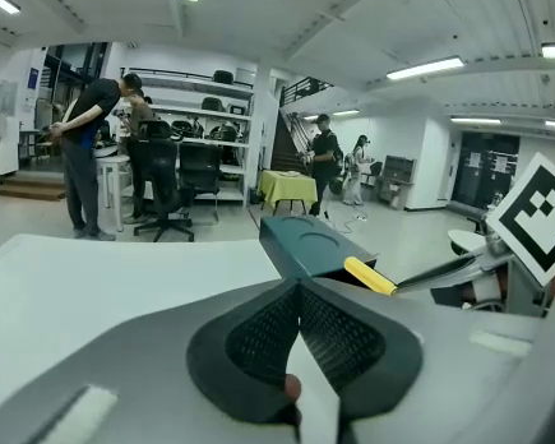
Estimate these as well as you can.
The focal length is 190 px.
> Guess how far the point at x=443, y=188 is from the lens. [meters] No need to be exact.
The depth is 4.3 m.
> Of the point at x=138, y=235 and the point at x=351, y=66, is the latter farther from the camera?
Yes.
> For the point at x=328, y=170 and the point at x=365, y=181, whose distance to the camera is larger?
The farther one is the point at x=365, y=181.
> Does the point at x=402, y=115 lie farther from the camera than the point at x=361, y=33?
Yes.
